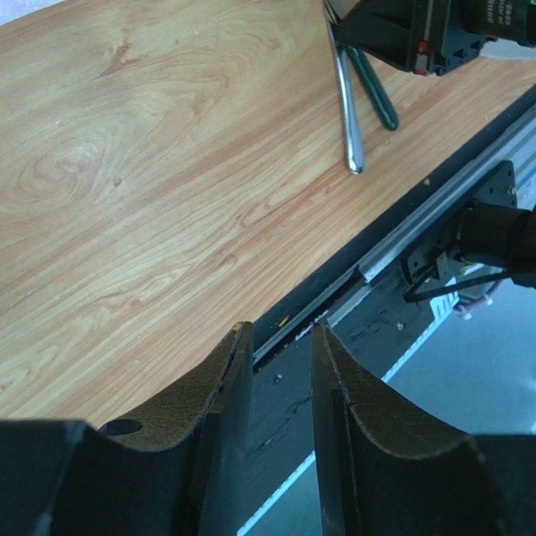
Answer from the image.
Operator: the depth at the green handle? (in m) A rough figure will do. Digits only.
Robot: 0.40
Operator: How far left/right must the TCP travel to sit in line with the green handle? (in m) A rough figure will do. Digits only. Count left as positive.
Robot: -0.08
